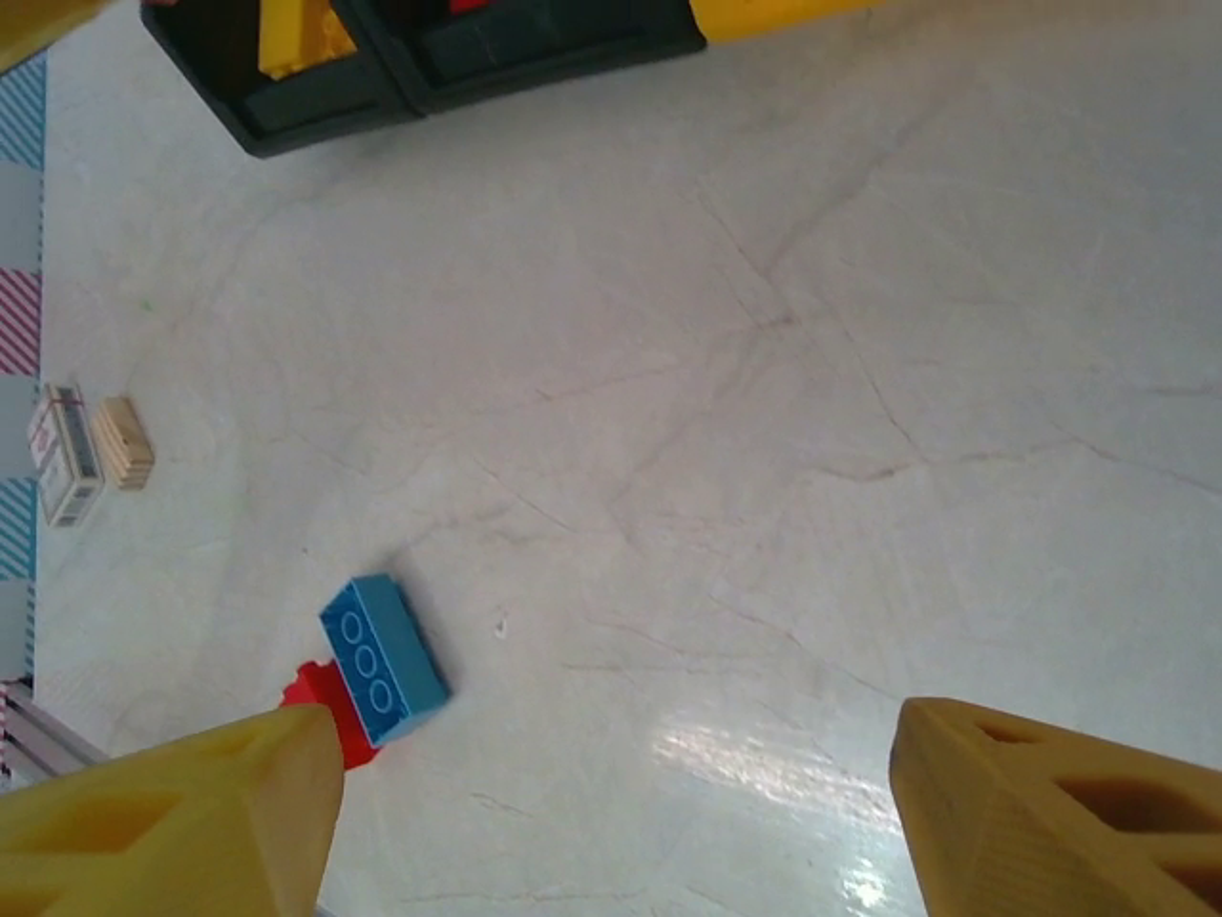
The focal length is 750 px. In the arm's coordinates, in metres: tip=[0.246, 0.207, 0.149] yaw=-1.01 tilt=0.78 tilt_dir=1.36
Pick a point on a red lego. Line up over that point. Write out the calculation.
Red lego: pixel (319, 682)
Spot straight below the gripper: (903, 608)
Offset right in the image: about -0.237 m
Offset up in the image: about -0.047 m
Image right, in the arm's axes = (cos(yaw), sin(yaw)) = (cos(-1.01), sin(-1.01)) = (0.532, -0.847)
Image up, in the arm's axes = (-sin(yaw), cos(yaw)) = (0.847, 0.532)
Move = offset right * image right + offset up * image up = -0.237 * (0.532, -0.847) + (-0.047) * (0.847, 0.532) = (-0.166, 0.176) m
New position = tip + move = (0.246, 0.207) + (-0.166, 0.176) = (0.080, 0.383) m
Length of the move = sqrt((-0.166)^2 + 0.176^2) = 0.242 m
Already lined up (within 0.02 m)? 0.242 >= 0.02, so no
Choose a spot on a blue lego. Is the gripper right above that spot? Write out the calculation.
Blue lego: pixel (388, 669)
Spot straight below the gripper: (903, 608)
Offset right in the image: about -0.194 m
Offset up in the image: about -0.036 m
Image right, in the arm's axes = (cos(yaw), sin(yaw)) = (cos(-1.01), sin(-1.01)) = (0.532, -0.847)
Image up, in the arm's axes = (-sin(yaw), cos(yaw)) = (0.847, 0.532)
Move = offset right * image right + offset up * image up = -0.194 * (0.532, -0.847) + (-0.036) * (0.847, 0.532) = (-0.134, 0.145) m
New position = tip + move = (0.246, 0.207) + (-0.134, 0.145) = (0.112, 0.352) m
Length of the move = sqrt((-0.134)^2 + 0.145^2) = 0.197 m
Lined up (within 0.02 m)? 0.197 >= 0.02, so no
